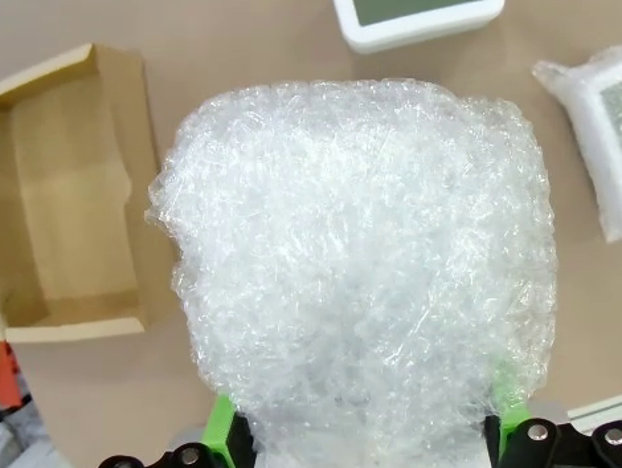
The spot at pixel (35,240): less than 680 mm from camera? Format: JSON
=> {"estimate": true}
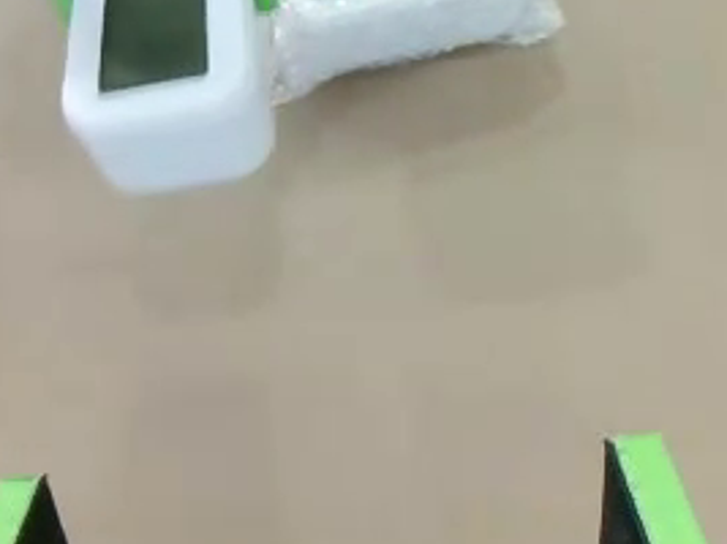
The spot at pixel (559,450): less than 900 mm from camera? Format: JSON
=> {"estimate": true}
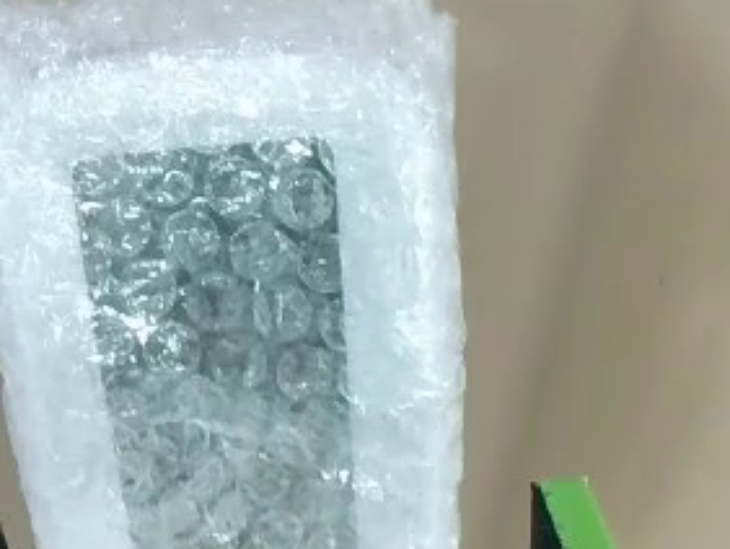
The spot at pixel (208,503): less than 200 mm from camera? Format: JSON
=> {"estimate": true}
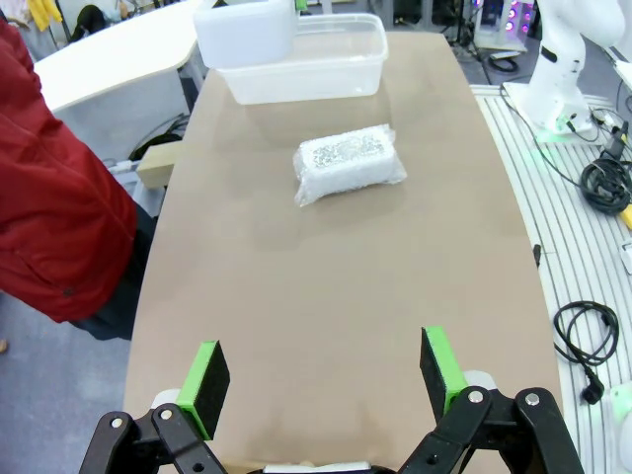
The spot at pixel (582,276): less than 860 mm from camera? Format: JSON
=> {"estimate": true}
